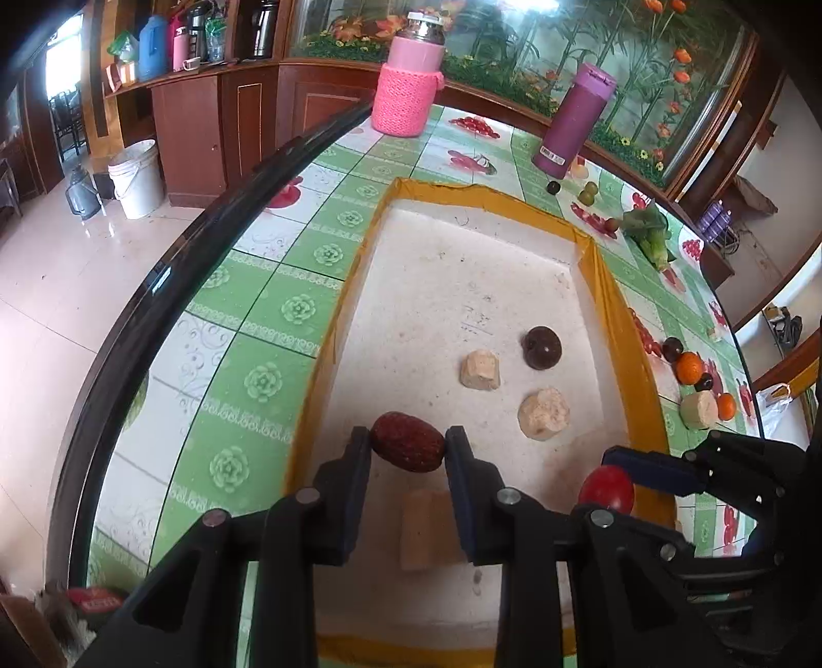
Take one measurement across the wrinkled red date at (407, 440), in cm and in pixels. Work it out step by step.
True span ≈ 2.0 cm
Edges: (397, 466), (417, 418)
Span in the image = √((417 - 397)² + (466 - 418)²) = 52 px
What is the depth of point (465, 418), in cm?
16.6
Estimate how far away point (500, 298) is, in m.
0.221
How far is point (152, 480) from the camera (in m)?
0.108
